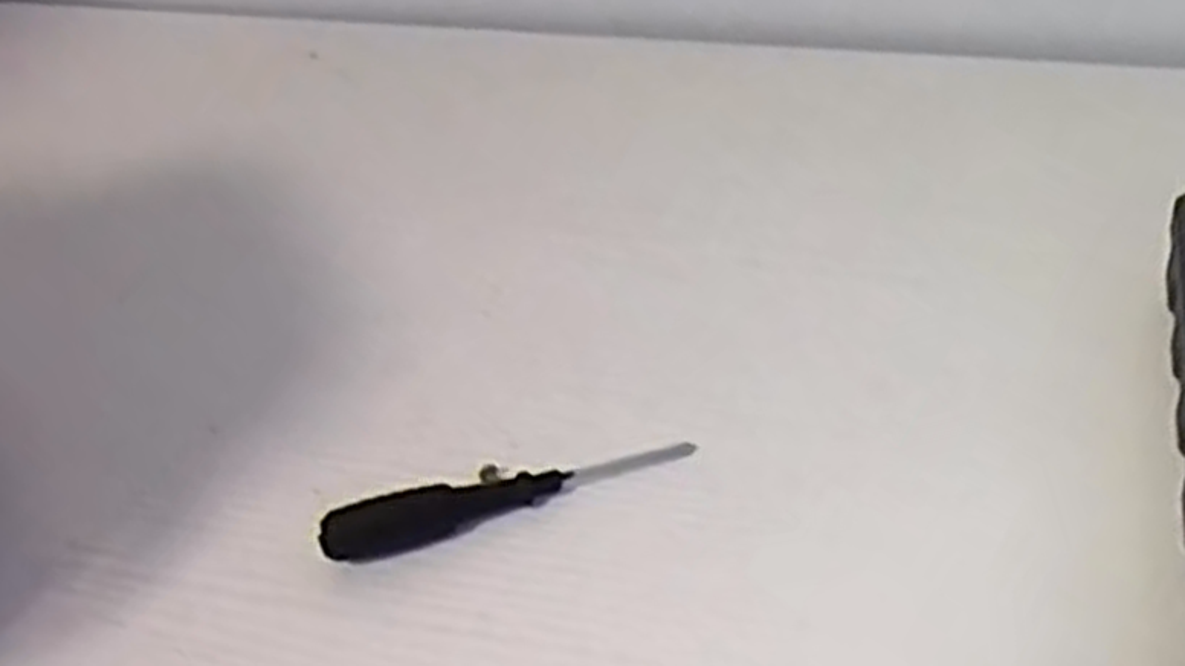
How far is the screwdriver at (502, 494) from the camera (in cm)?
37.3
